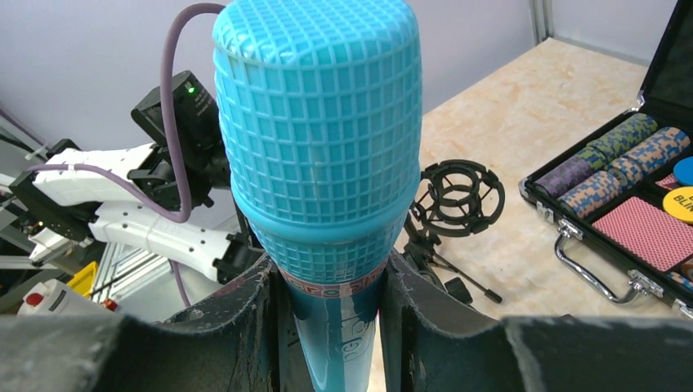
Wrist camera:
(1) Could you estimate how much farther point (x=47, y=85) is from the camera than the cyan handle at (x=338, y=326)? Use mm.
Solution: 488
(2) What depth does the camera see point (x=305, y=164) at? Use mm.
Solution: 69
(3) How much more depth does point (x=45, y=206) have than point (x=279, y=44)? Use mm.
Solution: 400
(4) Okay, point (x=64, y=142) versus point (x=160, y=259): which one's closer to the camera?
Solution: point (x=64, y=142)
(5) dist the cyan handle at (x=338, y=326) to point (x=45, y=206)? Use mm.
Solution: 523
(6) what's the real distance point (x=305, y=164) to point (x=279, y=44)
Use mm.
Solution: 22
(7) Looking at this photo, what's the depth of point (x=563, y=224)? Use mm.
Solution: 448
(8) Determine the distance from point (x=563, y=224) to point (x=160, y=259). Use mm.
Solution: 889
